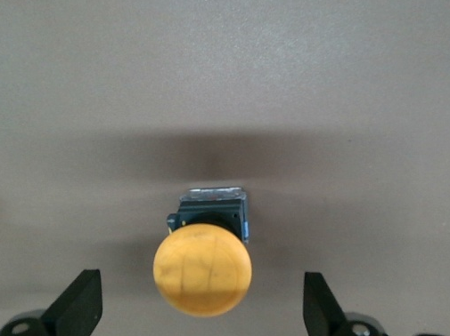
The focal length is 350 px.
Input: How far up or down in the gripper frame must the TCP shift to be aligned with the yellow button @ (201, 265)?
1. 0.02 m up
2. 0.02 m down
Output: 1
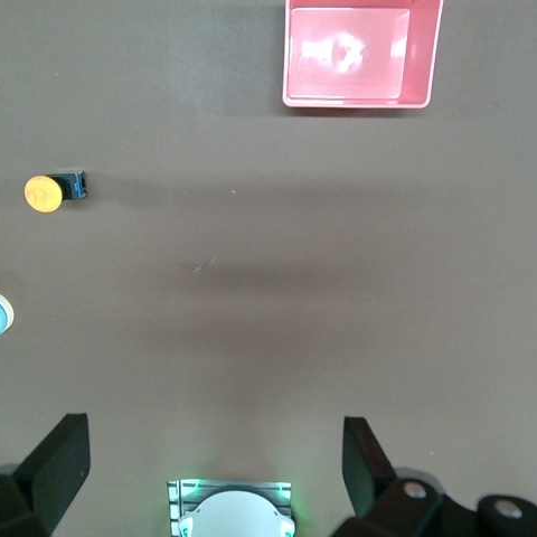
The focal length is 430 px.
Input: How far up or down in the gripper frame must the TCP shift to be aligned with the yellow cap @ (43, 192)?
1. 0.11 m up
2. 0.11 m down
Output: 1
